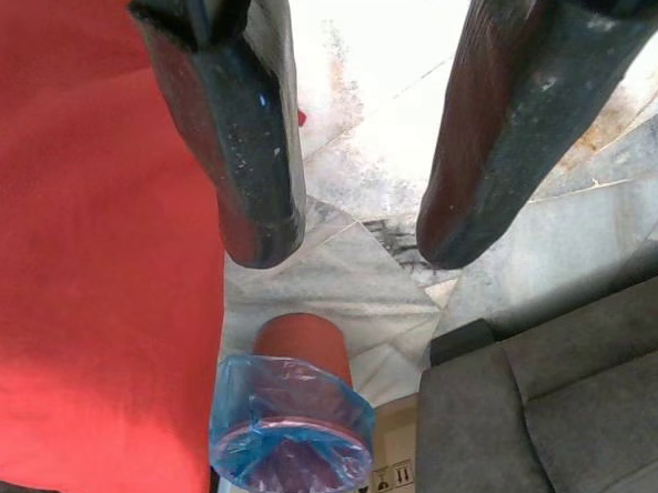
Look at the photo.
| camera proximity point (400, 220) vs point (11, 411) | point (11, 411) |
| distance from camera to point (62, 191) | 27.9 cm |
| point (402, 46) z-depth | 58.1 cm |
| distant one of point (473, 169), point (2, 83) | point (2, 83) |
